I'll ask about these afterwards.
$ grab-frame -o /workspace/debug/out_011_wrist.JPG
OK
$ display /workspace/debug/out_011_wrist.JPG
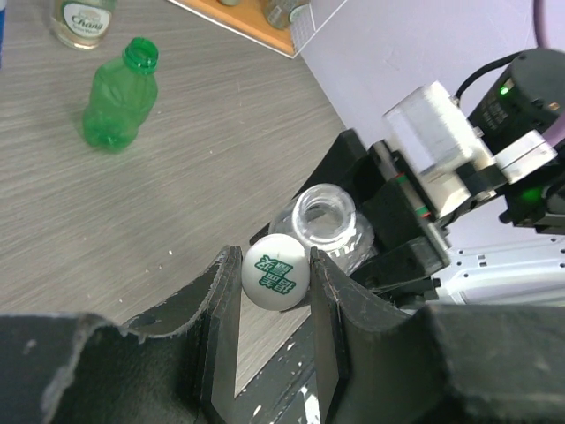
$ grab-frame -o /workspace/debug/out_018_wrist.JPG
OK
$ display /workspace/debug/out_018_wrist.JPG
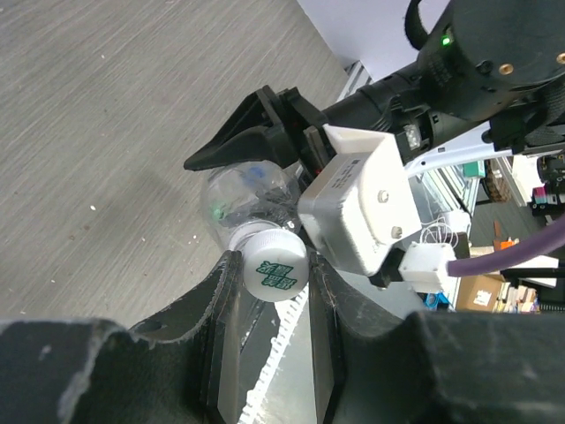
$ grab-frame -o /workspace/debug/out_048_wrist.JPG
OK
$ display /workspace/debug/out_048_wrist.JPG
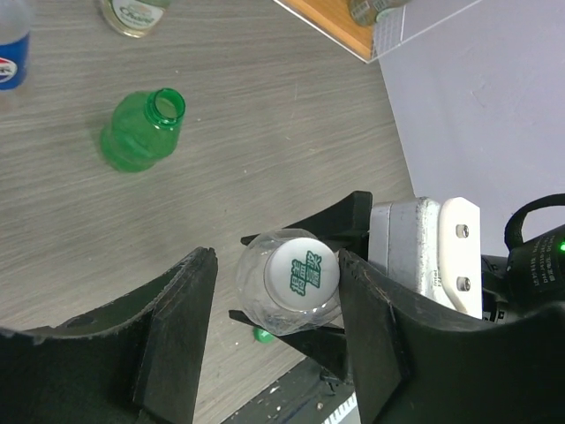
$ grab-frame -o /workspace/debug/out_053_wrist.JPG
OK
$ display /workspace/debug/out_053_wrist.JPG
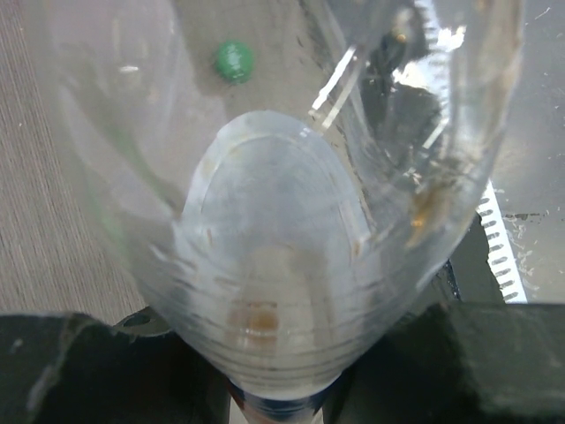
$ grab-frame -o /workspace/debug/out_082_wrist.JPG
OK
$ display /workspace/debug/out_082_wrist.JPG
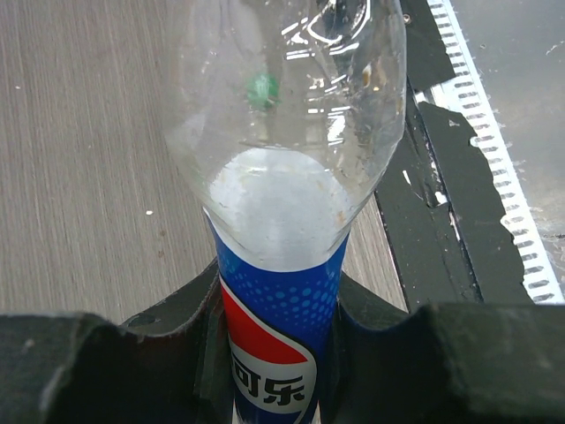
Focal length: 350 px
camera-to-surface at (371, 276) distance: 0.28 meters
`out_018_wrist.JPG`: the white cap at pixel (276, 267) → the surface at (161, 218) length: 0.31 meters
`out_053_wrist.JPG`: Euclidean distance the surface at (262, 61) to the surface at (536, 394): 0.29 meters
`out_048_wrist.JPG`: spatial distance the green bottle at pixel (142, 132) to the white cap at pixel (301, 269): 0.21 meters
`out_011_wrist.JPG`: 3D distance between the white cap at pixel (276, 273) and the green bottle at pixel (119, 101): 0.30 meters
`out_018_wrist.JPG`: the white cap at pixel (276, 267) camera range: 0.14 meters
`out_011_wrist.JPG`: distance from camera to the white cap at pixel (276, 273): 0.13 meters
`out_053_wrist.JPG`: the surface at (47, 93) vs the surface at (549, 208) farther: the surface at (549, 208)
